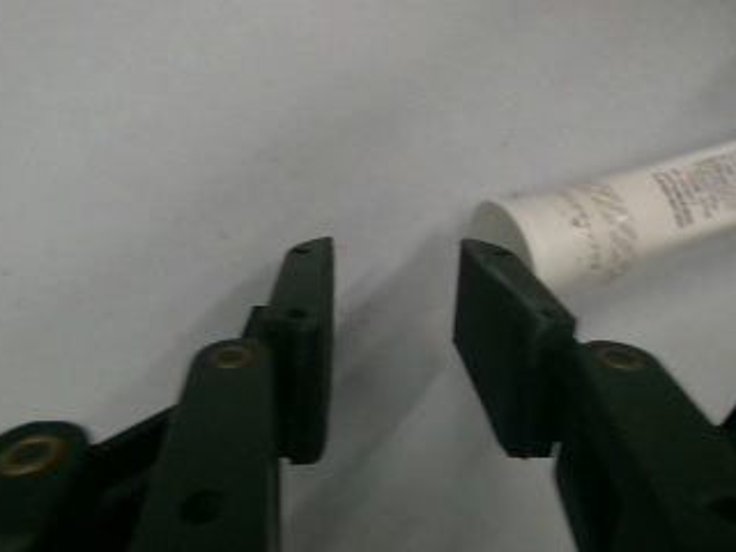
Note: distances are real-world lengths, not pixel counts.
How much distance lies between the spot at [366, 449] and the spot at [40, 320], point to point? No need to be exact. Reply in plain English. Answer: Looks like 8 cm.
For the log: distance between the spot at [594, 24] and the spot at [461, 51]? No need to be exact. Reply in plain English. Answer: Best guess: 4 cm.
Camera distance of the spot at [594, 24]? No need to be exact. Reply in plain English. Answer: That's 15 cm.
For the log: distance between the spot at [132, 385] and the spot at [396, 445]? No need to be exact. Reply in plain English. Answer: It comes to 6 cm.
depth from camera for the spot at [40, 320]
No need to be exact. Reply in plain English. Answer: Looks like 11 cm.
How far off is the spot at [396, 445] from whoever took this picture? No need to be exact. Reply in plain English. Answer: It's roughly 11 cm from the lens.
